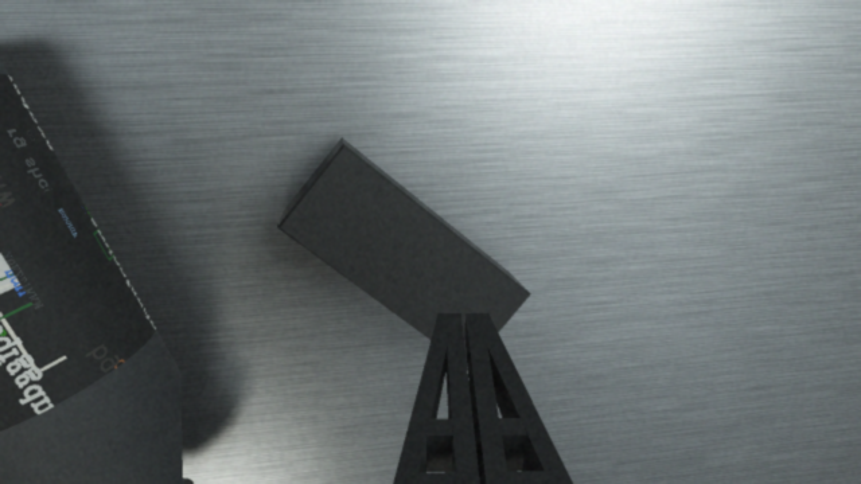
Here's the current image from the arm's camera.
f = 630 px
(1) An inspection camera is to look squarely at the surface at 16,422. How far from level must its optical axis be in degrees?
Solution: approx. 88 deg
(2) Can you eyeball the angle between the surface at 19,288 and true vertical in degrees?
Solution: approx. 55 deg
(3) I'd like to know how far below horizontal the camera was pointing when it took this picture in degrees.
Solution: approx. 74 deg
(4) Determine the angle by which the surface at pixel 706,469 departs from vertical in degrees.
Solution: approx. 90 deg
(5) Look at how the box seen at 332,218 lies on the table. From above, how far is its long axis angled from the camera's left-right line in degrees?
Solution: approx. 40 deg
